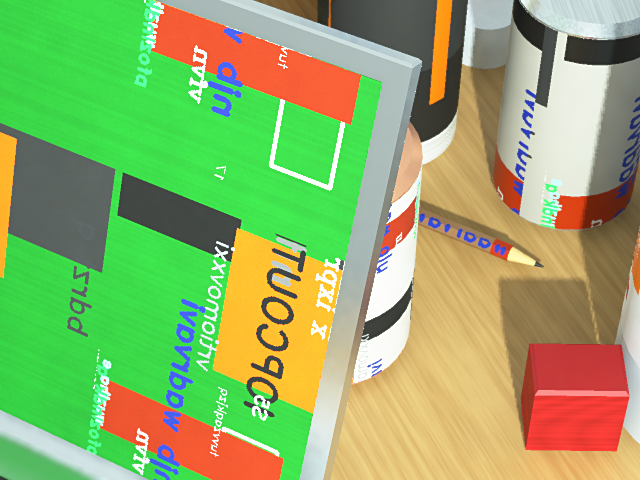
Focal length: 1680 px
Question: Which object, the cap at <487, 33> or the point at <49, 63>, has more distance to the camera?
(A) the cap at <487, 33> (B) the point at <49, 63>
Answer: A

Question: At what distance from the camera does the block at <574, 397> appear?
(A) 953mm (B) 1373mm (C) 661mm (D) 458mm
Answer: C

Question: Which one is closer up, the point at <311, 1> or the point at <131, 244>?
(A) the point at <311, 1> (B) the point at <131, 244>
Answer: B

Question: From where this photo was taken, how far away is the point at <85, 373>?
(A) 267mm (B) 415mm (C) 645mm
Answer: C

